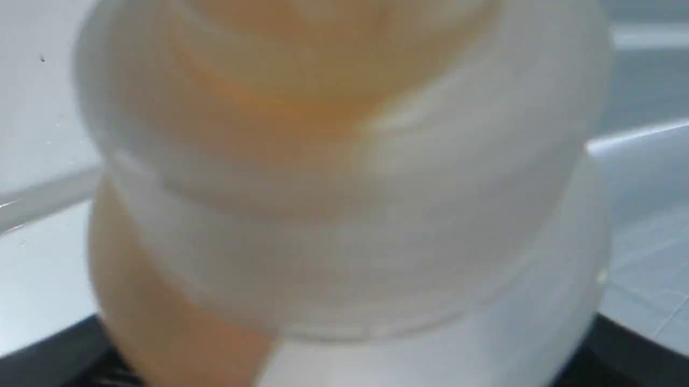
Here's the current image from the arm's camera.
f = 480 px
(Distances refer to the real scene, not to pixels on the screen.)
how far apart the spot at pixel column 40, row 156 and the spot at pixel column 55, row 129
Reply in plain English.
Around 17 mm.
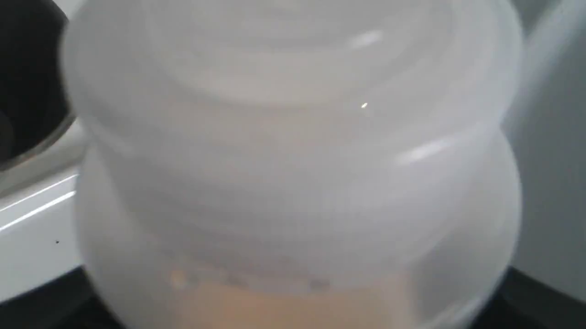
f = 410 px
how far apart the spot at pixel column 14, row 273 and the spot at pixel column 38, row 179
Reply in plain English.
Around 58 mm.
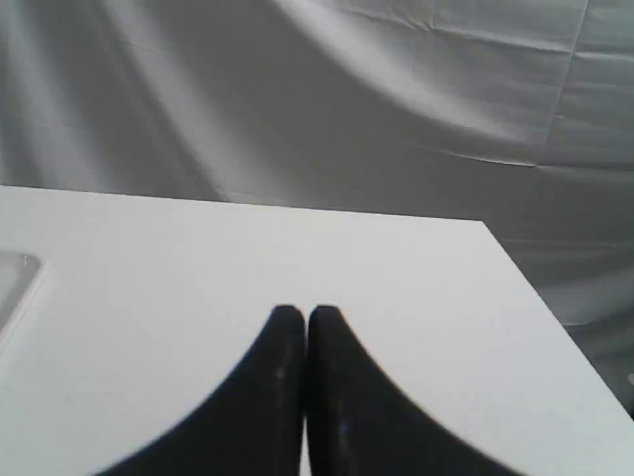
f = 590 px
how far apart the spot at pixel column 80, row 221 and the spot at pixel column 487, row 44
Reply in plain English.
Around 695 mm.
